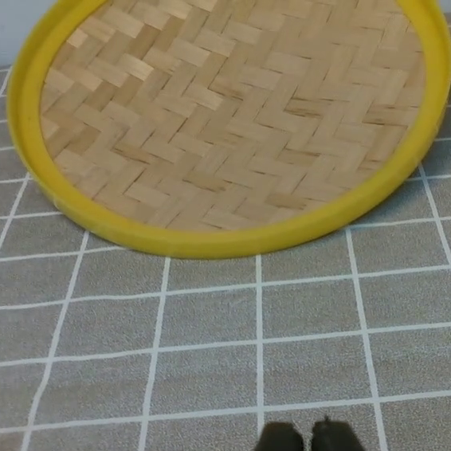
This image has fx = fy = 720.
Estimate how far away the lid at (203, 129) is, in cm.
41.6
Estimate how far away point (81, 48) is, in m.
0.471
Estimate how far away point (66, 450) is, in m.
0.290
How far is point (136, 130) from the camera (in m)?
0.440
